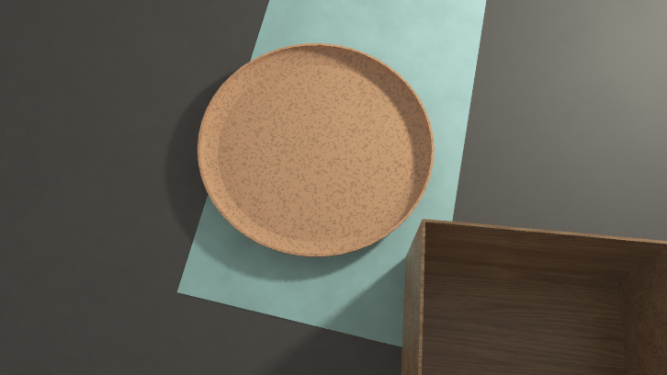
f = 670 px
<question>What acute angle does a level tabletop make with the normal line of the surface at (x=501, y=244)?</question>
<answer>0 degrees.</answer>
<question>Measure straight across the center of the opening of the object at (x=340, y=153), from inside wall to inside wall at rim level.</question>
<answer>25.0 centimetres.</answer>
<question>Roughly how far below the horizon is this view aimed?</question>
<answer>68 degrees.</answer>
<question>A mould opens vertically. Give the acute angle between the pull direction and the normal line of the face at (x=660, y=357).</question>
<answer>90 degrees.</answer>
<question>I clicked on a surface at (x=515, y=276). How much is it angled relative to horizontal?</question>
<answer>0 degrees.</answer>
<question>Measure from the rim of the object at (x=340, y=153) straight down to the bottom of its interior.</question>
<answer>1.5 centimetres.</answer>
